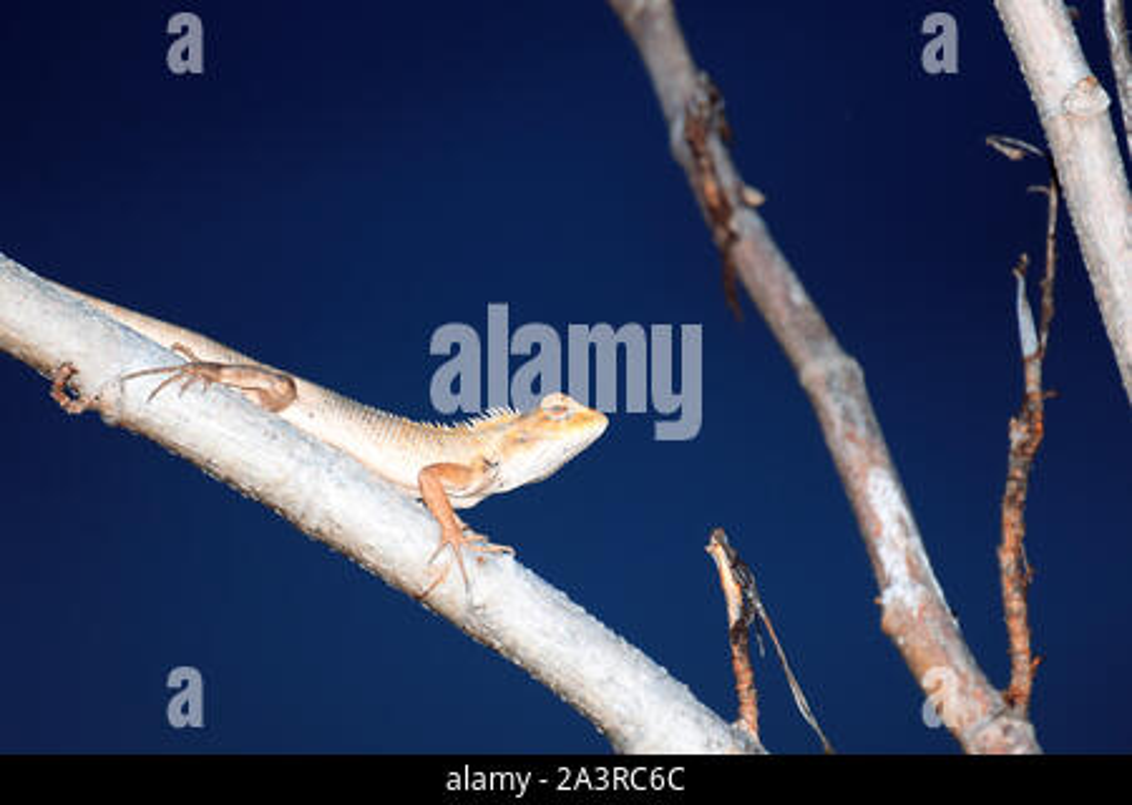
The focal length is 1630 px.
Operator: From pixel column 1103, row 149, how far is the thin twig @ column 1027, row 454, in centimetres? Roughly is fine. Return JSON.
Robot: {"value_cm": 6}
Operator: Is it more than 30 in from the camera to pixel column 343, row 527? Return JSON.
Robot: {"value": false}
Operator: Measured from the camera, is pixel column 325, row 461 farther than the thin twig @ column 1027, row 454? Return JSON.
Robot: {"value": true}
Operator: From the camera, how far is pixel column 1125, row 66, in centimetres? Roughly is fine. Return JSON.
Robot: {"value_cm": 28}
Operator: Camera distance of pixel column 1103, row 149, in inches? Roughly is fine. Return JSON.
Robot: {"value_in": 11}
